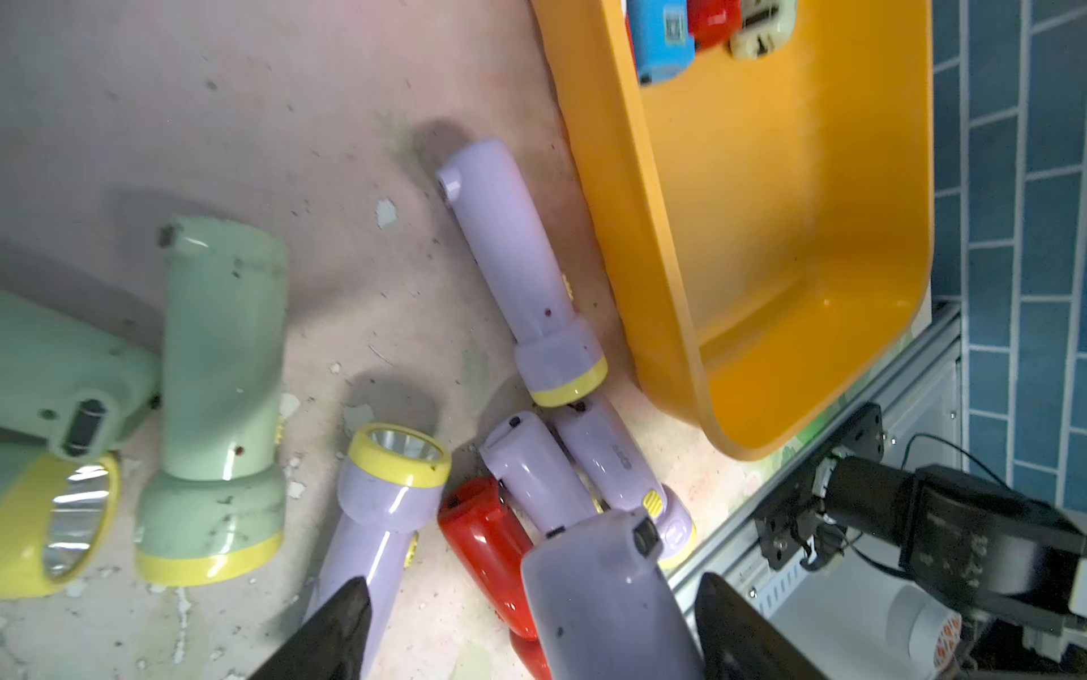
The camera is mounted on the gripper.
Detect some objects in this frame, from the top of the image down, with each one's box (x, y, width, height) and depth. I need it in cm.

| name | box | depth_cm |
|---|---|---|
| yellow plastic bin | [533, 0, 400, 460] | 29.5 |
| blue battery | [628, 0, 67, 86] | 19.1 |
| green flashlight | [135, 218, 153, 368] | 13.2 |

